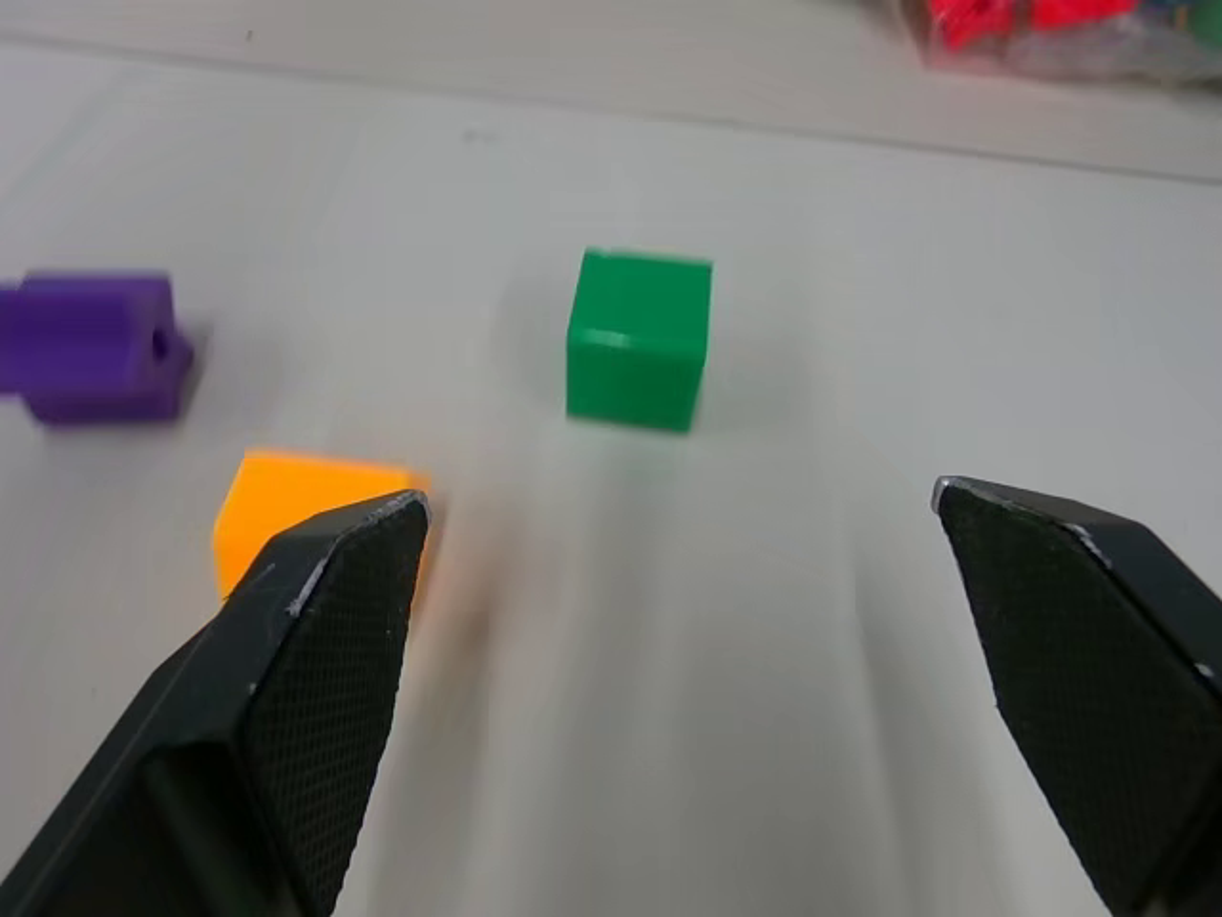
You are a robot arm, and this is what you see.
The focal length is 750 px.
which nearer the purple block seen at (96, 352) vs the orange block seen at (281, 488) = the orange block
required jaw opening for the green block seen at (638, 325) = 0.03 metres
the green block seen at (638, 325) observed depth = 0.15 metres
